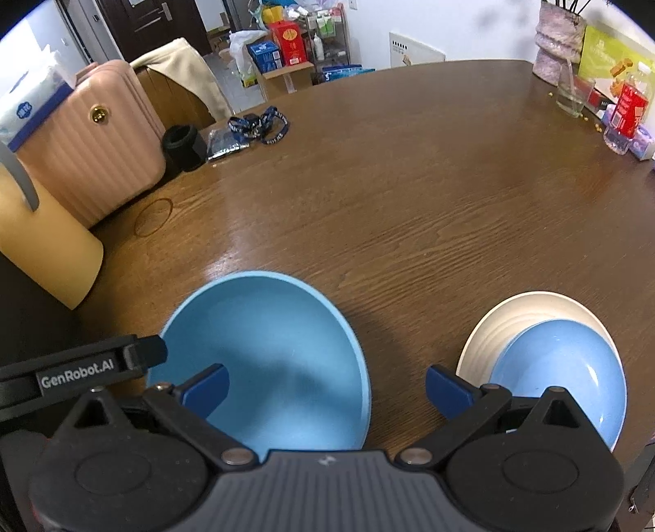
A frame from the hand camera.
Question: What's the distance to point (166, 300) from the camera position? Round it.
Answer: The depth is 13 in.

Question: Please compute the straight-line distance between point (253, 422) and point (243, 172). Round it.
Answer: Around 14 in.

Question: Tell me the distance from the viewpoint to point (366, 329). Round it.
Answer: Close to 11 in.

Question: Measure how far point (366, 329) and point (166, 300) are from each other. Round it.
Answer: approx 10 in

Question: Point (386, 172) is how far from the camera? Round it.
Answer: That's 15 in.

